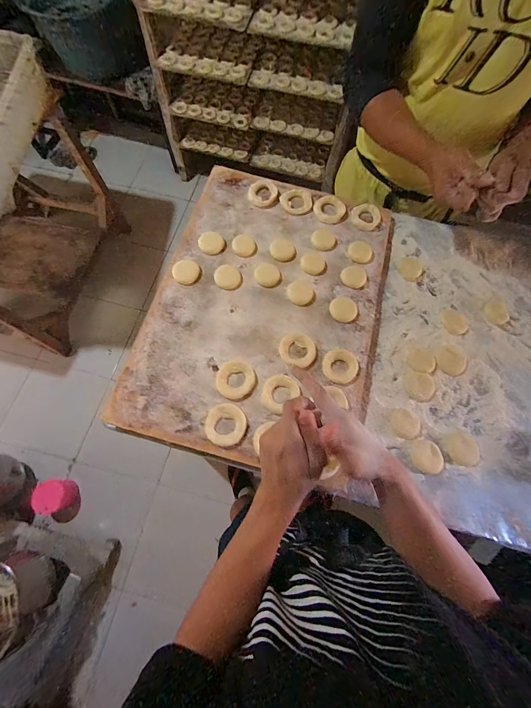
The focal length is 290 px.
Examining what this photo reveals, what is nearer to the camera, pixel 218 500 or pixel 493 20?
pixel 493 20

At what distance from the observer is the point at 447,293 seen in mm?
631

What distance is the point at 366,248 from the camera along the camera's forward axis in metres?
0.619

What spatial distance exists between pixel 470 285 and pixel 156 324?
67.0 cm

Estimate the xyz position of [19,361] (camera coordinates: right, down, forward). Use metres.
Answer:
(-1.267, 0.039, 1.502)

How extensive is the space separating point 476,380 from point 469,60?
577 millimetres

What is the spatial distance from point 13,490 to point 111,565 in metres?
0.511

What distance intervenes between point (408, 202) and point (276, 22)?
0.962m

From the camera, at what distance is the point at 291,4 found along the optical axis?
1.133 m

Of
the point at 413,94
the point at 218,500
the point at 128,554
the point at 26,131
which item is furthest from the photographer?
the point at 218,500

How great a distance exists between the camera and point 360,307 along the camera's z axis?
584 millimetres

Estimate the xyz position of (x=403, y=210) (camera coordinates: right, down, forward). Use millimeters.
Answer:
(365, -381, 772)

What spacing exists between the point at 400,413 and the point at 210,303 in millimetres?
419

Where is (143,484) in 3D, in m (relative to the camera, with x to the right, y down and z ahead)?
(-0.572, 0.612, 1.370)

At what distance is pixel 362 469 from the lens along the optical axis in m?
0.321

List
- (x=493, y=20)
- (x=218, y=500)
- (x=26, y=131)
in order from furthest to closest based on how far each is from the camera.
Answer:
(x=218, y=500) → (x=26, y=131) → (x=493, y=20)

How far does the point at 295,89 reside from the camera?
1257mm

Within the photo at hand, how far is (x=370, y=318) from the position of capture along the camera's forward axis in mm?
582

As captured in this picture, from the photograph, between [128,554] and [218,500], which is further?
[218,500]

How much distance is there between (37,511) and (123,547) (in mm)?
398

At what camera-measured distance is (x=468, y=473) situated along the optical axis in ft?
1.691

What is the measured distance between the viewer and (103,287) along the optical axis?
5.305ft

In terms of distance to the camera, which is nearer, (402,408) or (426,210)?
(402,408)
